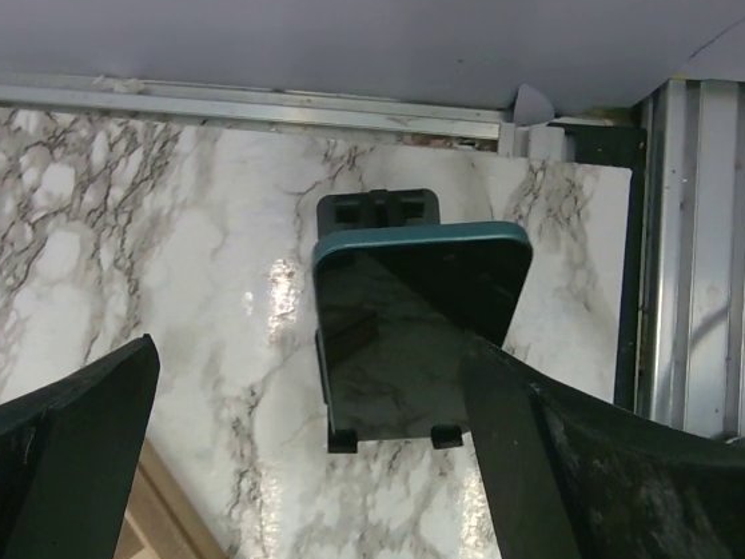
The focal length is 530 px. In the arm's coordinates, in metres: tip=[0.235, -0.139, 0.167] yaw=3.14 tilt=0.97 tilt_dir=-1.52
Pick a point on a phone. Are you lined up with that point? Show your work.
Phone: pixel (401, 292)
Going straight down, the gripper lands at: (322, 348)
Error right in the image ≈ 0.028 m
Error up in the image ≈ 0.018 m
Image right, in the arm's axes = (cos(yaw), sin(yaw)) = (cos(3.14), sin(3.14)) = (-1.000, 0.002)
Image up, in the arm's axes = (-sin(yaw), cos(yaw)) = (-0.002, -1.000)
Move = error right * image right + error up * image up = 0.028 * (-1.000, 0.002) + 0.018 * (-0.002, -1.000) = (-0.028, -0.018) m
Goal = tip + move = (0.235, -0.139) + (-0.028, -0.018) = (0.207, -0.157) m
Length of the move = sqrt((-0.028)^2 + (-0.018)^2) = 0.033 m
Lined up (within 0.02 m)? 0.033 >= 0.02, so no
